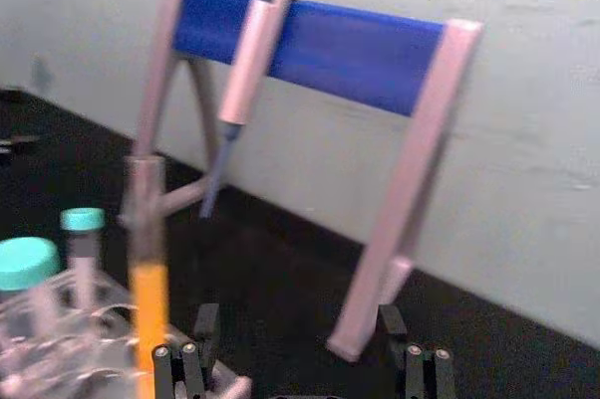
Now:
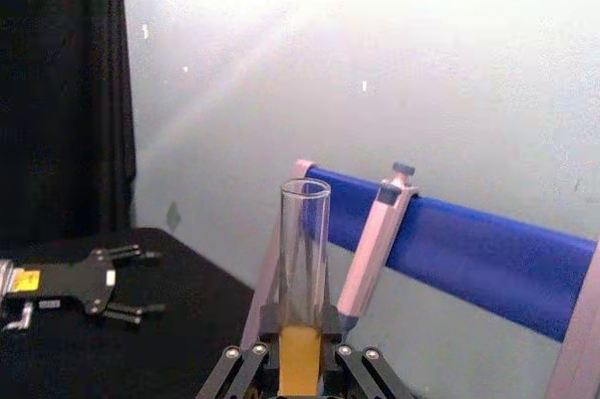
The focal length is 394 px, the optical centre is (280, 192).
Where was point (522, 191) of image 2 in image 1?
[399, 6]
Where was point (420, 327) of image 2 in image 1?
[305, 155]
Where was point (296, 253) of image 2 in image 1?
moved
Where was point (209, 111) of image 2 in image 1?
out of view
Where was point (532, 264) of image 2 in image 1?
[399, 53]
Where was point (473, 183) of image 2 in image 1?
[356, 2]
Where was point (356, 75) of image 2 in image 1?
out of view
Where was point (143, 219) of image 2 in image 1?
[4, 82]
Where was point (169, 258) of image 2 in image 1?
[44, 118]
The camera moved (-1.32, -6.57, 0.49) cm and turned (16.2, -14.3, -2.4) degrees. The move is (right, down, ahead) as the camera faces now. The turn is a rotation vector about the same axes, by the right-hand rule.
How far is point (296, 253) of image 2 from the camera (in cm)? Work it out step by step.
Same point in image 1: it moved, so can't triangulate
Depth ≈ 12.7 cm
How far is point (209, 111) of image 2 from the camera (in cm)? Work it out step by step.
Same point in image 1: out of view, so can't triangulate
Depth ≈ 74.3 cm
